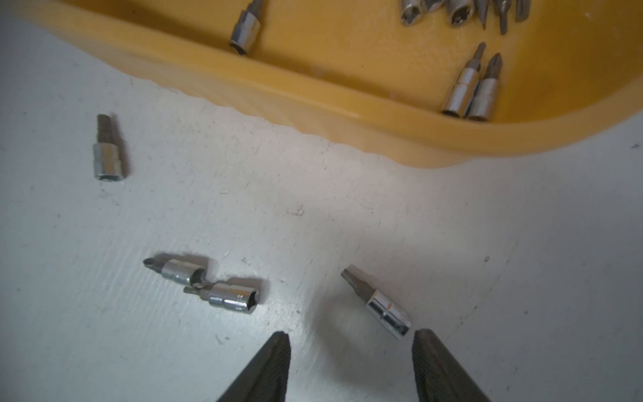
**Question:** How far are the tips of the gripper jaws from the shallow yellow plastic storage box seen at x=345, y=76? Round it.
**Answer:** 12 cm

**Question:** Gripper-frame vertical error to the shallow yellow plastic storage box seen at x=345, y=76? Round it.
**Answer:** up 9 cm

